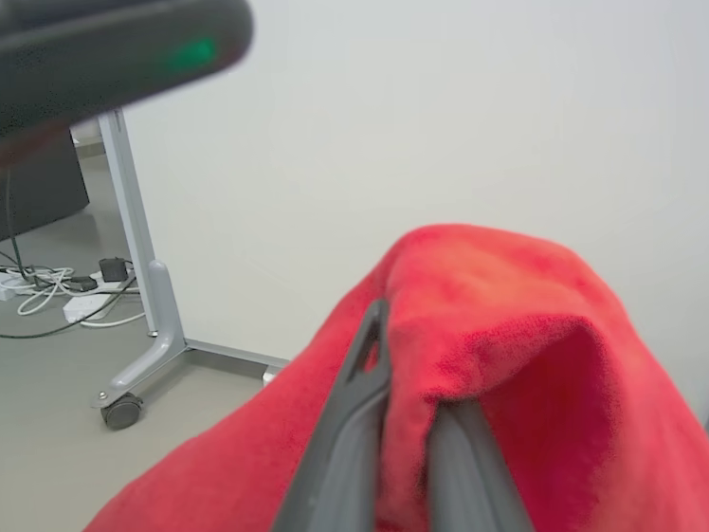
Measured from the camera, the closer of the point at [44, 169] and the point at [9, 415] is the point at [9, 415].
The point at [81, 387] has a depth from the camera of 95.4 cm.
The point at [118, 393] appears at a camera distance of 83.2 cm.
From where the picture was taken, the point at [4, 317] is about 123.2 cm away.
